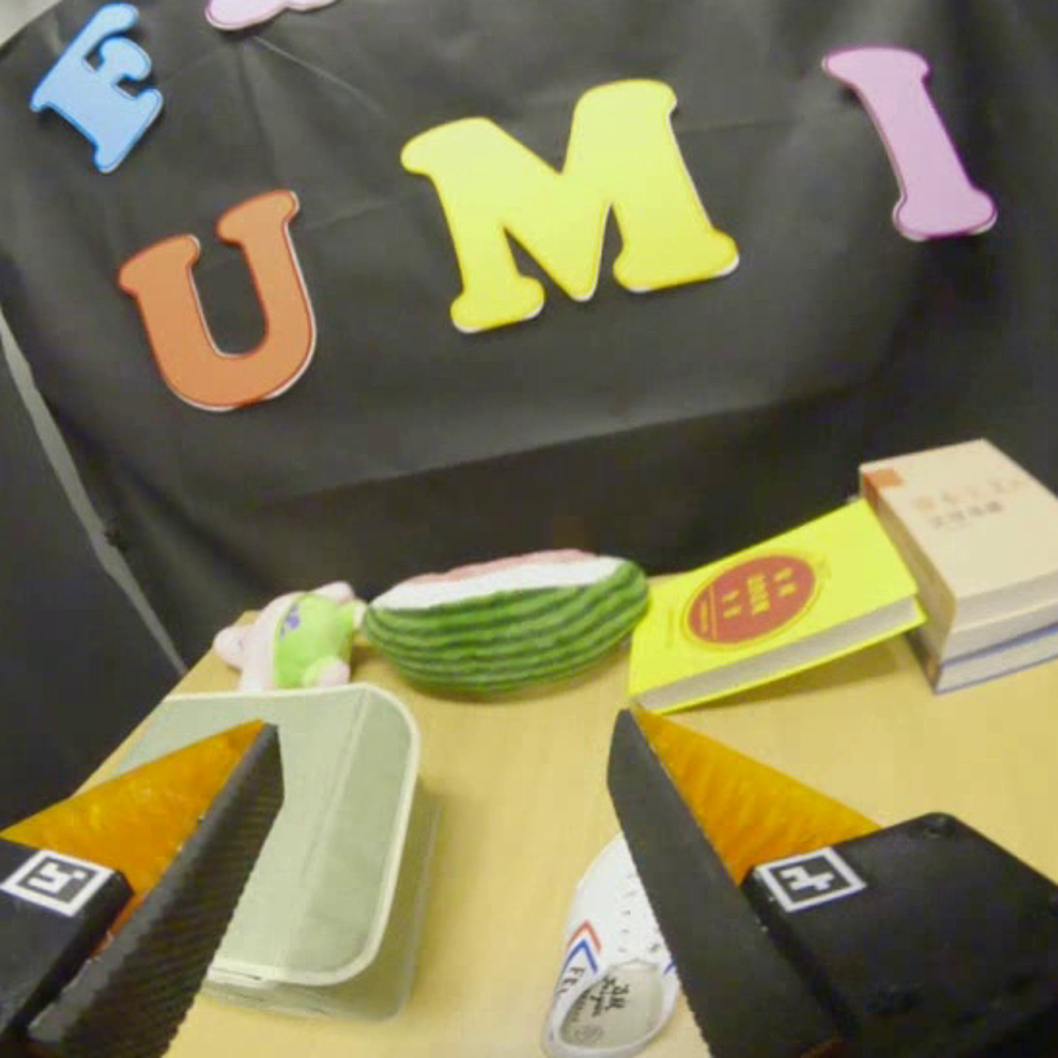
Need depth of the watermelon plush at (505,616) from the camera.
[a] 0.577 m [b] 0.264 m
[a] 0.577 m
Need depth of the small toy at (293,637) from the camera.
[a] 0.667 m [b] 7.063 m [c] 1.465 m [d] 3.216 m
[a] 0.667 m
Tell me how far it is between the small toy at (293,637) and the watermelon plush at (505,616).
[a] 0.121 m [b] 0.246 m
[b] 0.246 m
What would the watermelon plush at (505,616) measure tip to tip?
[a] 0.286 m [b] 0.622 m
[a] 0.286 m
